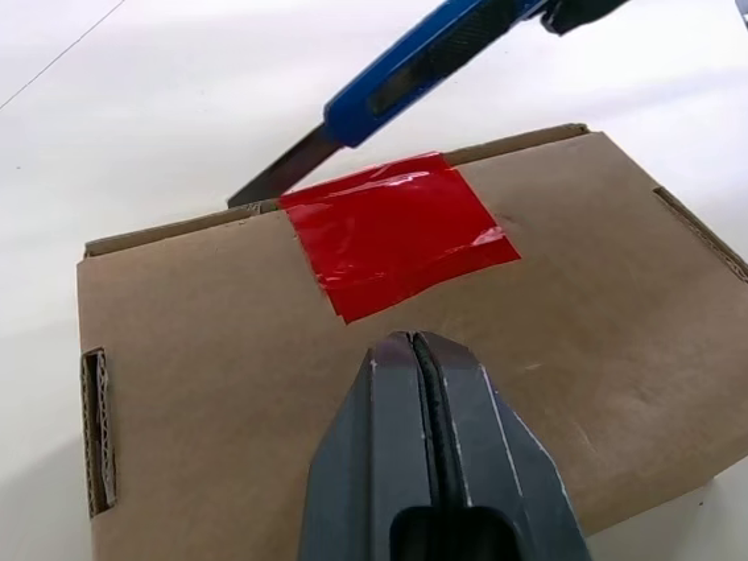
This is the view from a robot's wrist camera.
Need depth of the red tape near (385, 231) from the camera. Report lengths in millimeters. The depth is 128 mm.
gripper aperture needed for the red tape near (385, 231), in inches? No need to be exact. Around 2 in across.
